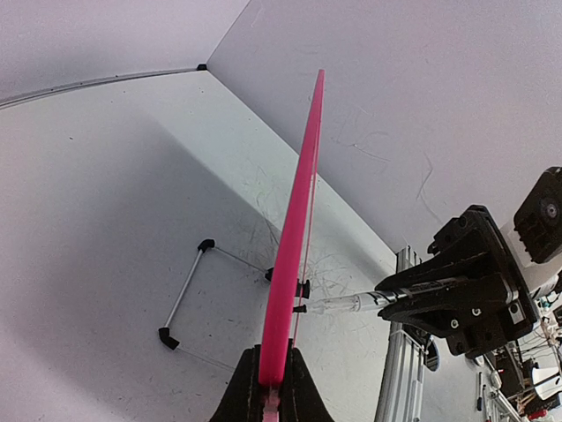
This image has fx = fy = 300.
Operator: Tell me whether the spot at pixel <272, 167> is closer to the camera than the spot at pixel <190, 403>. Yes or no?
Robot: no
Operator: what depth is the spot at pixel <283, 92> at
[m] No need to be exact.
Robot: about 0.71 metres
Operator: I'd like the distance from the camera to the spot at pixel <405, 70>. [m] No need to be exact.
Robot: about 0.60 metres
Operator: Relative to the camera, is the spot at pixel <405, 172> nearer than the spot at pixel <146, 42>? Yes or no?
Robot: no
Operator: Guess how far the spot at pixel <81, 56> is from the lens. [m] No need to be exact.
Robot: about 0.38 metres
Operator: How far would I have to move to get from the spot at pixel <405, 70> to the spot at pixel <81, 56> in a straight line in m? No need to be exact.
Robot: about 0.66 metres
